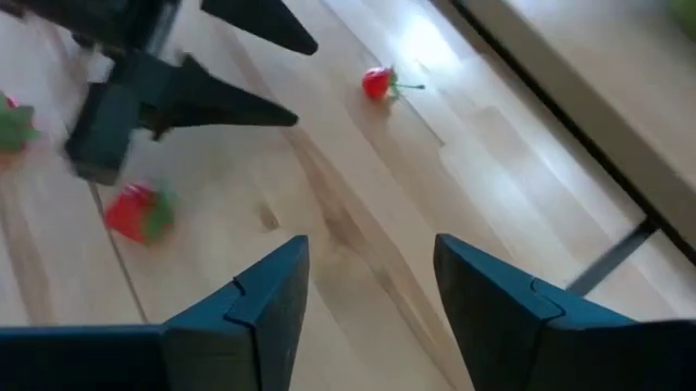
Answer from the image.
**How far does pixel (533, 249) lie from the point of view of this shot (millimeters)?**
250

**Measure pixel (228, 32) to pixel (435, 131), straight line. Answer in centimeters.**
18.5

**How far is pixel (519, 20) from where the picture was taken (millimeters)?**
336

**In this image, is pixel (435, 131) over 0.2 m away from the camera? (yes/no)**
yes

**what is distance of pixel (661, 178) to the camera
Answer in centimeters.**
28.6

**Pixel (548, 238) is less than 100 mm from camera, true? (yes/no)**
no

